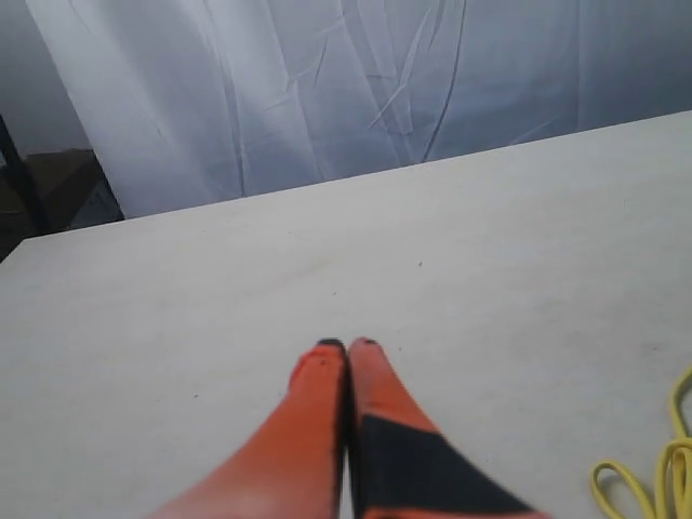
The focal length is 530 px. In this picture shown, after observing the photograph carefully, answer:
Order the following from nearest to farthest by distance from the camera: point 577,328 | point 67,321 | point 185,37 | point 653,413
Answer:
1. point 653,413
2. point 577,328
3. point 67,321
4. point 185,37

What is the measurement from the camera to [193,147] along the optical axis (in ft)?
2.563

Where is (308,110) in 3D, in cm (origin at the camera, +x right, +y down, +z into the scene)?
(-5.2, -18.4, 78.3)

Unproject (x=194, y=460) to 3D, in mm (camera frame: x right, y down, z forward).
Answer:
(-95, 143, 341)

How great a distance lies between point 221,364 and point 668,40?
748 millimetres

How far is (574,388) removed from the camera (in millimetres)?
336

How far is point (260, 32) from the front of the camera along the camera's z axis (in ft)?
2.376

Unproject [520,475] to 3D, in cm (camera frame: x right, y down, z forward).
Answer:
(9.6, 13.1, 29.3)

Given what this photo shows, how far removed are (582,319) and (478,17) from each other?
0.503 metres

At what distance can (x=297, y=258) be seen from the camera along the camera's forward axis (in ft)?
1.758

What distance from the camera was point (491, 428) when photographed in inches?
12.64

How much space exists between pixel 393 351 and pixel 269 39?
0.508 metres

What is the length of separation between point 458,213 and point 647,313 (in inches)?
8.45

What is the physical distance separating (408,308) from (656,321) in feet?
0.577

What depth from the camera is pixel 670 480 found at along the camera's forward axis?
26.2cm

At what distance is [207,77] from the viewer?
0.742 m

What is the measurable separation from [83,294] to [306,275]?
0.782 feet

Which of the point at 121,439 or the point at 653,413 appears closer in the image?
the point at 653,413

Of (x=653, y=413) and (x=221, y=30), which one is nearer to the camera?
(x=653, y=413)

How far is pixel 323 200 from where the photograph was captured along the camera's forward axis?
25.52 inches

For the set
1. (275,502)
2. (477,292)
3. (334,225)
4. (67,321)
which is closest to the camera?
(275,502)

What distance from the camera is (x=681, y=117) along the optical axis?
2.202ft

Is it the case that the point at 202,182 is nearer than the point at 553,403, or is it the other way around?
the point at 553,403
